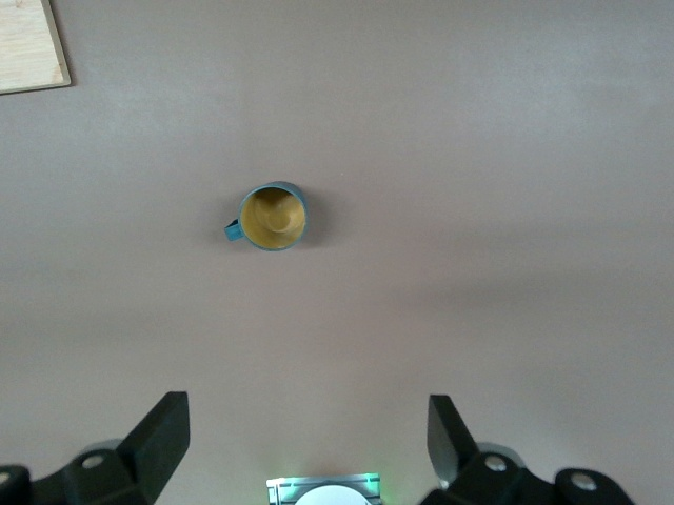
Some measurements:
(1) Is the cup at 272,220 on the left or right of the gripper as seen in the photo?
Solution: For the cup at 272,220, it's left.
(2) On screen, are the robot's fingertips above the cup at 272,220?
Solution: No.
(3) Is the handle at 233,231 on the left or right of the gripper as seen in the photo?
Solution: For the handle at 233,231, it's left.
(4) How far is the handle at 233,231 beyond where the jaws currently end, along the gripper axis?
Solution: 35.6 cm in the pointing direction.
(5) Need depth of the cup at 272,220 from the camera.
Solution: The camera is 58.7 cm from the cup at 272,220.
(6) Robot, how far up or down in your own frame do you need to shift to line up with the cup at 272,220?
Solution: Approximately 5.9 cm up.
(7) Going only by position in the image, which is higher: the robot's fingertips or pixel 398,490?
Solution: The robot's fingertips are higher in the image.
